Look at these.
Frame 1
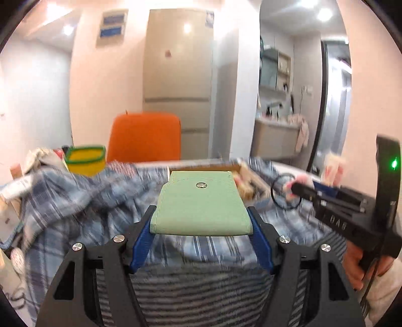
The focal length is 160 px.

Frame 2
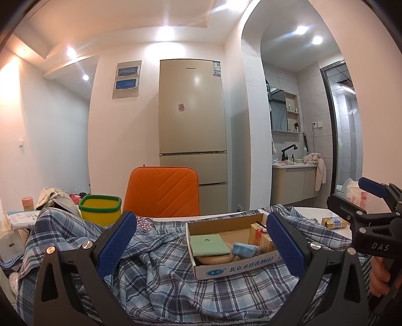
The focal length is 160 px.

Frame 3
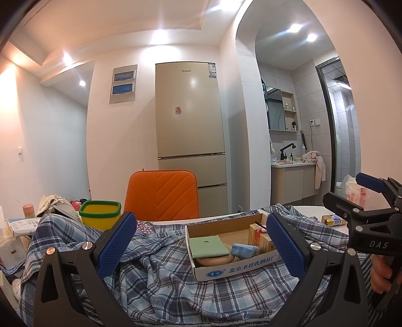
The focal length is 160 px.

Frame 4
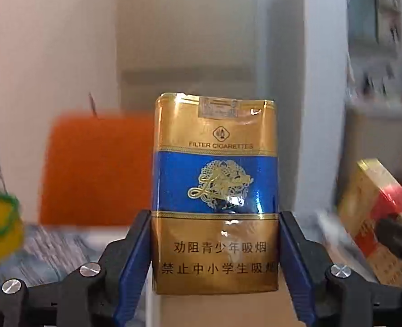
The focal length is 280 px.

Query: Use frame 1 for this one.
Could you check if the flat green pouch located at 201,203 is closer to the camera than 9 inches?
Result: Yes.
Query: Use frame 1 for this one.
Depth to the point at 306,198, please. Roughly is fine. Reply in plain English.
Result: The point at 306,198 appears at a camera distance of 6 inches.
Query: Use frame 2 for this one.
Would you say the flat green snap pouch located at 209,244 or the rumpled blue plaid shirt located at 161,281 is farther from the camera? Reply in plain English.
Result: Measured from the camera, the farther of the flat green snap pouch located at 209,244 and the rumpled blue plaid shirt located at 161,281 is the flat green snap pouch.
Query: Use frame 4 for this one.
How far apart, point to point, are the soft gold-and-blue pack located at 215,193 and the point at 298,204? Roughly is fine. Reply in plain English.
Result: The straight-line distance between the soft gold-and-blue pack located at 215,193 and the point at 298,204 is 52 inches.
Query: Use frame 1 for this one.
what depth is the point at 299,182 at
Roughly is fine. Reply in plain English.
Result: The picture puts the point at 299,182 at a depth of 7 inches.
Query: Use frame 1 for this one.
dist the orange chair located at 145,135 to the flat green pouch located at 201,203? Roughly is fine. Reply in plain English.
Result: The orange chair located at 145,135 and the flat green pouch located at 201,203 sit about 22 inches from each other.
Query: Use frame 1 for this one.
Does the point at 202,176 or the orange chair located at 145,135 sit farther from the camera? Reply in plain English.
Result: Ranking the point at 202,176 and the orange chair located at 145,135 by depth, the farther comes out as the orange chair located at 145,135.
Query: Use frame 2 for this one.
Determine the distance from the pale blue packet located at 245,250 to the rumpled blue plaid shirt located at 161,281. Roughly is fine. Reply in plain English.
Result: Measured in 3D, the distance from the pale blue packet located at 245,250 to the rumpled blue plaid shirt located at 161,281 is 6 inches.
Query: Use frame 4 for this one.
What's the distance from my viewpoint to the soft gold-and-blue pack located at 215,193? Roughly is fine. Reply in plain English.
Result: The camera is separated from the soft gold-and-blue pack located at 215,193 by 4 inches.
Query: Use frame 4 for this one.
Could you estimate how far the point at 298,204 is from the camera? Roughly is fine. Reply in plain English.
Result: The camera depth at the point at 298,204 is 53 inches.
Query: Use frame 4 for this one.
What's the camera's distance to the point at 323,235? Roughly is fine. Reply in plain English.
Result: The point at 323,235 lies at roughly 17 inches from the camera.
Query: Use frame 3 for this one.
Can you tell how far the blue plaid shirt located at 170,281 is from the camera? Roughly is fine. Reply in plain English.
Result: The estimated depth of the blue plaid shirt located at 170,281 from the camera is 8 inches.
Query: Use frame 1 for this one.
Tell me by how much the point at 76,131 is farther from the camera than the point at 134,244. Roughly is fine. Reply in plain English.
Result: Along the optical axis, the point at 76,131 is offset behind the point at 134,244 by 48 inches.
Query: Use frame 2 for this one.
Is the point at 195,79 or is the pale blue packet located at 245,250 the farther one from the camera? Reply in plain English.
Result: Ranking the point at 195,79 and the pale blue packet located at 245,250 by depth, the farther comes out as the point at 195,79.
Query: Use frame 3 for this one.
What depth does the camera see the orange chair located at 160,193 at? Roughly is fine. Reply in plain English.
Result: Measured from the camera, the orange chair located at 160,193 is 25 inches away.
